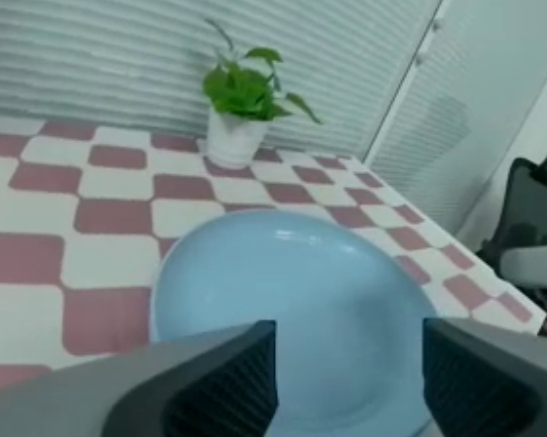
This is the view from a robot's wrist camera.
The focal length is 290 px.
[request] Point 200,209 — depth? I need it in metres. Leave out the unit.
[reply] 0.397
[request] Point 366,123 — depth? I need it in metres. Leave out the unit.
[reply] 0.780
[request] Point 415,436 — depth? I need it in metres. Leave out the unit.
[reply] 0.161
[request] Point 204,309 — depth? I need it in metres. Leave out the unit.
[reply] 0.258
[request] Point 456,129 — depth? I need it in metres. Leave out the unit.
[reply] 0.963
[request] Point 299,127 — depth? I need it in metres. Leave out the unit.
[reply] 0.705
